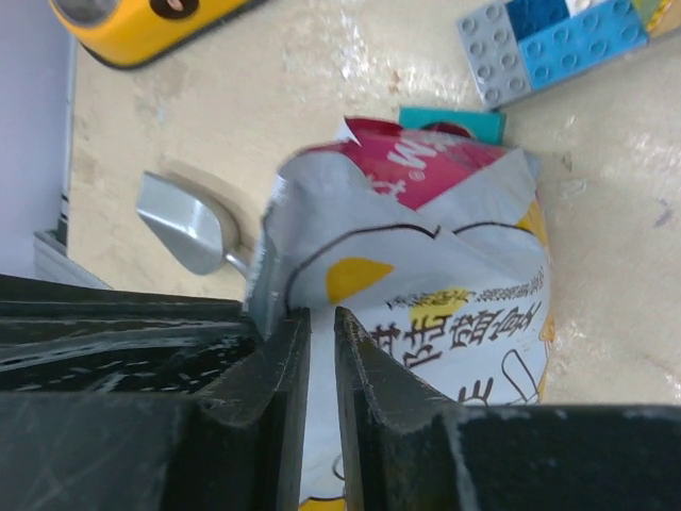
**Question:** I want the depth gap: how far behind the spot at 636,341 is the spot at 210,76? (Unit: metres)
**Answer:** 0.12m.

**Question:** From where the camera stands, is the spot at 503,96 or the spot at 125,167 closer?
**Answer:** The spot at 503,96.

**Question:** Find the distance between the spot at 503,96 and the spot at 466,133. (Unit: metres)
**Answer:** 0.04m.

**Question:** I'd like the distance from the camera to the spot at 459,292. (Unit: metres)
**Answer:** 0.19m.

